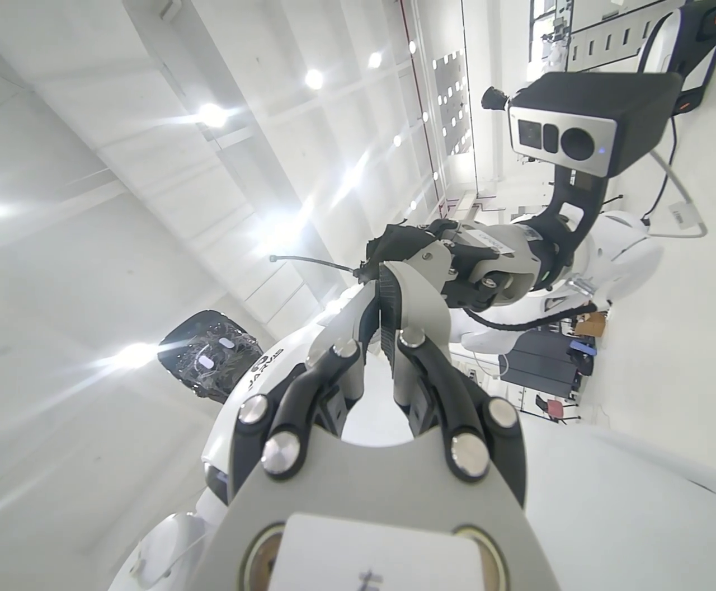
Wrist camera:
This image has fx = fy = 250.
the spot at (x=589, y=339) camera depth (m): 3.990
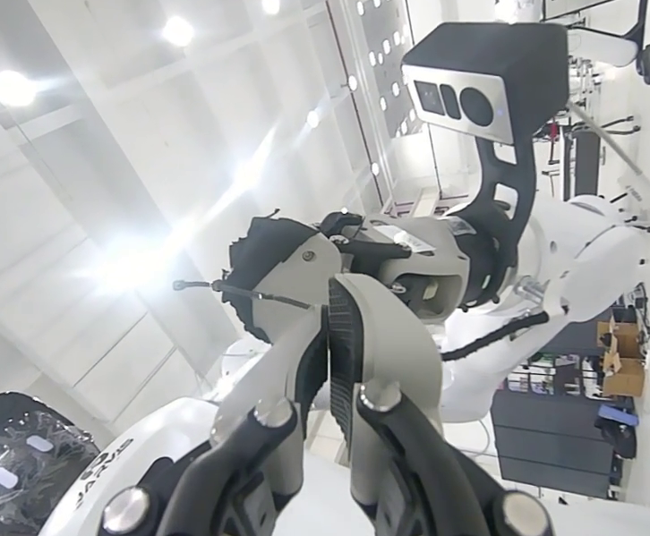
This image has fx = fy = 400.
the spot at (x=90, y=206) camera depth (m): 4.686
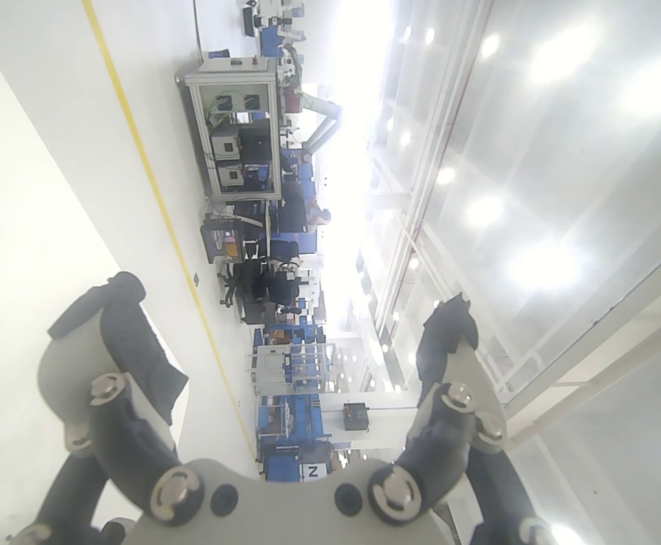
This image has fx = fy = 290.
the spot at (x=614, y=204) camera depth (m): 3.595
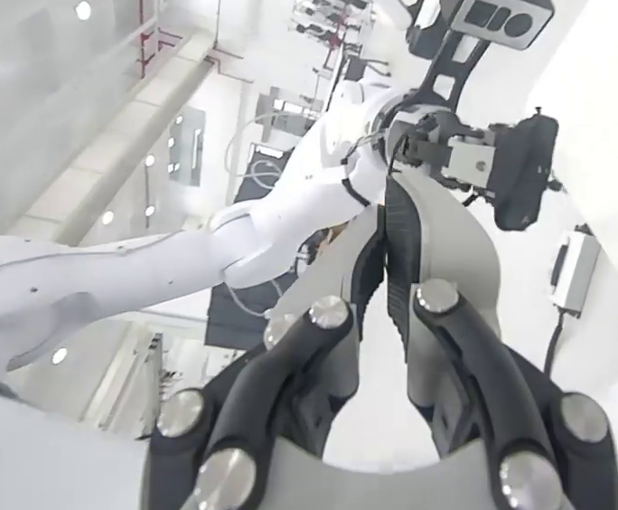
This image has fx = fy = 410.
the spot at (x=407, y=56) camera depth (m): 3.703
